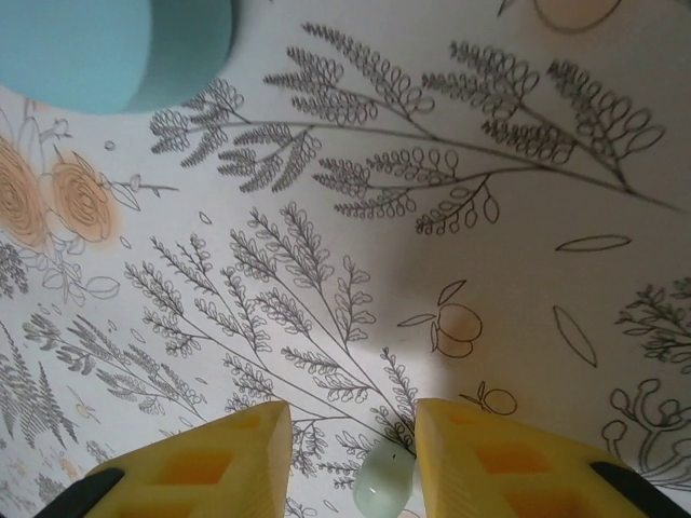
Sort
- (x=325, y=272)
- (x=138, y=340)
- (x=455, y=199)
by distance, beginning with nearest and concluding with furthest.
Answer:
(x=455, y=199), (x=325, y=272), (x=138, y=340)

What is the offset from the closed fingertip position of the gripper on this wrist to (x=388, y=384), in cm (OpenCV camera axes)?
(0.9, -0.5, 1.1)

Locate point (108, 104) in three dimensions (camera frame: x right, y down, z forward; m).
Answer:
(-0.044, -0.028, 0.077)

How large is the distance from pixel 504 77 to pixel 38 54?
0.277 feet

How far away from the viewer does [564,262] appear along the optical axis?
0.074m

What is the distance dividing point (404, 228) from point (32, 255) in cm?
15.2

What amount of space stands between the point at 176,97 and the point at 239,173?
0.84 inches

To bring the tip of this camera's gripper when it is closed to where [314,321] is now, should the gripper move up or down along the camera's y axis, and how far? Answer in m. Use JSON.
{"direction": "up", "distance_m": 0.020}

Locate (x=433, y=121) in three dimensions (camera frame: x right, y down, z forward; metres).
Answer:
(0.015, -0.025, 0.075)

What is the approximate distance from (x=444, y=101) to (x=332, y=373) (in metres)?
0.072

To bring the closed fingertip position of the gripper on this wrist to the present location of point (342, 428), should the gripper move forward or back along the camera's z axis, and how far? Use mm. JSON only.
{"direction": "forward", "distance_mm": 24}

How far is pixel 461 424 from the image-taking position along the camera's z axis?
0.077m

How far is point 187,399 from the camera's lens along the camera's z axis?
14.9cm

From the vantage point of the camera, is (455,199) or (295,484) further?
(295,484)

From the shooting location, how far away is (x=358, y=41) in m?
0.076

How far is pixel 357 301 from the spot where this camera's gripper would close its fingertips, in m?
0.026

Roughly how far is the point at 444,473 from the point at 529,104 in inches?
2.44

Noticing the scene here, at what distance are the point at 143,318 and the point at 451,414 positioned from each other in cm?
10.9

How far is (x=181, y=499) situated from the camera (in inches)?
2.27

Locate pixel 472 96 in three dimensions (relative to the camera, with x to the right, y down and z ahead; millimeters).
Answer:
(21, -27, 71)

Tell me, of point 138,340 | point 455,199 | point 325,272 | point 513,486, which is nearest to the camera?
point 513,486

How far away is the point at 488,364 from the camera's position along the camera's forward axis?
3.51 inches

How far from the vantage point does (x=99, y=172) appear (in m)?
0.123

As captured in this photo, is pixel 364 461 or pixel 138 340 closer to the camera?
pixel 364 461

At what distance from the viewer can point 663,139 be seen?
0.062 meters

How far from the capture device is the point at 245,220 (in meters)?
0.104
